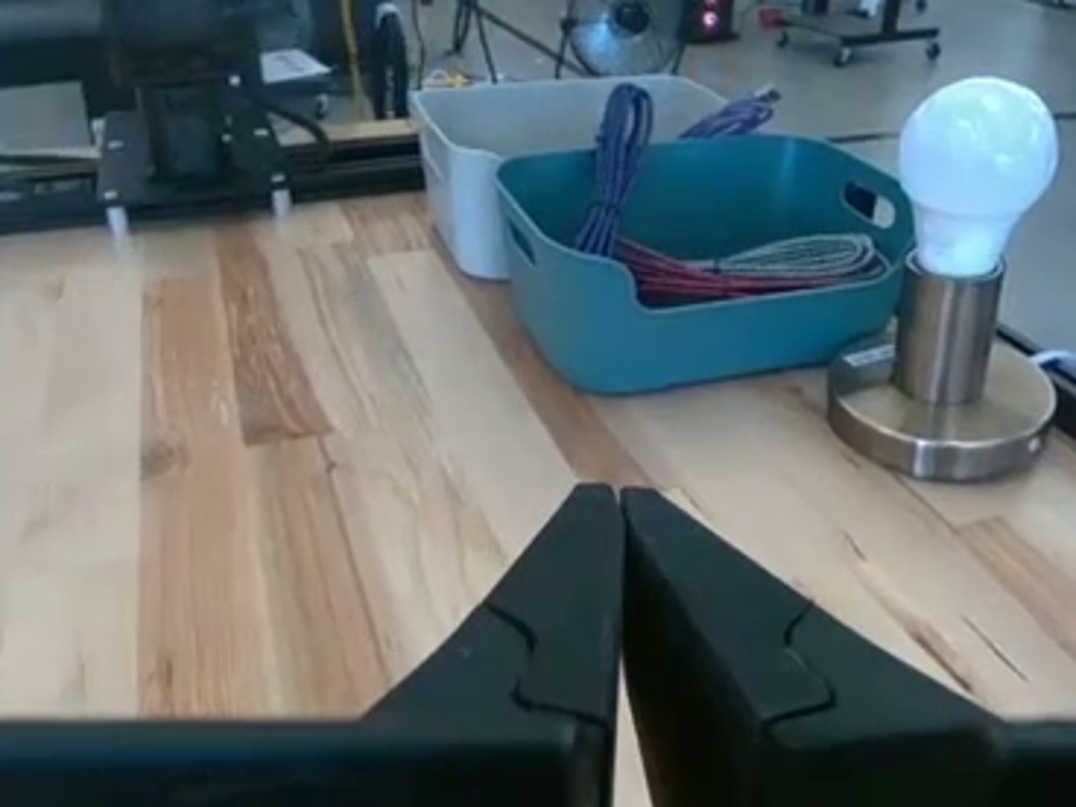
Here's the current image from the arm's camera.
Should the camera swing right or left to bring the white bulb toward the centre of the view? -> Right.
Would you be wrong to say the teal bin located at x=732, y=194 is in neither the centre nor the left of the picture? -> No.
